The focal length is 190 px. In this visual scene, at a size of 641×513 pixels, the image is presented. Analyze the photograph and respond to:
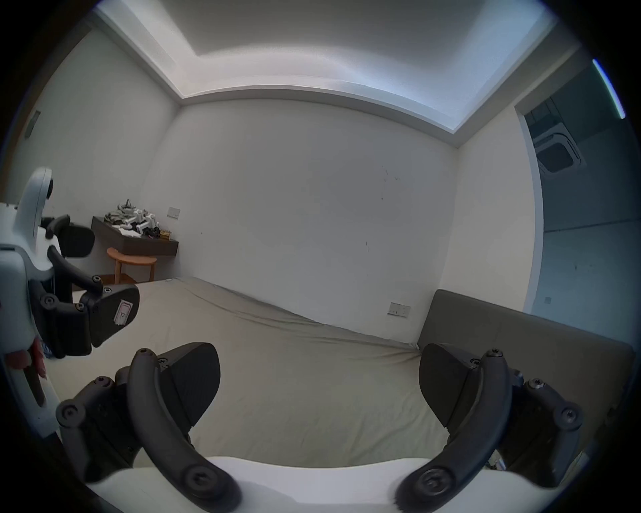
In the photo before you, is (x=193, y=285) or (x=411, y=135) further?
(x=411, y=135)

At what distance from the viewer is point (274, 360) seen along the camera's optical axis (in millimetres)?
743

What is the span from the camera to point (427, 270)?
1.361 meters

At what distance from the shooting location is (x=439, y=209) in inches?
53.47

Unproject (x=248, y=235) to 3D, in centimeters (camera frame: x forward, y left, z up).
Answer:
(142.2, 57.3, 17.0)

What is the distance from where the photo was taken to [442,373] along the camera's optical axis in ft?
0.212

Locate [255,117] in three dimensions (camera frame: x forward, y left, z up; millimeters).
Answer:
(1427, 623, 1329)

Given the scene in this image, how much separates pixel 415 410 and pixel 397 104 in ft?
7.146

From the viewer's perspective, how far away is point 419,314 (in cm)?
135.9

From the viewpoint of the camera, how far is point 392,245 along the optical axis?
1376mm

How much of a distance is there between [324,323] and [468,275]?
1107 mm

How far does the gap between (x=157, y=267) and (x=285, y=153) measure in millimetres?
1689

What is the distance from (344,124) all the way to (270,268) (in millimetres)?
1387

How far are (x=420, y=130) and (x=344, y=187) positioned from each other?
99.4 cm

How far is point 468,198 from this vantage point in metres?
1.158

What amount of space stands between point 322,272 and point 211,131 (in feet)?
5.885

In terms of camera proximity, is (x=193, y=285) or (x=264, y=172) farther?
(x=264, y=172)

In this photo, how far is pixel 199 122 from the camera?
1.454 meters

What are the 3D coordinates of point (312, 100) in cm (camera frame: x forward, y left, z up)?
(137.9, 7.6, 146.2)

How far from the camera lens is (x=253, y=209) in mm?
1421
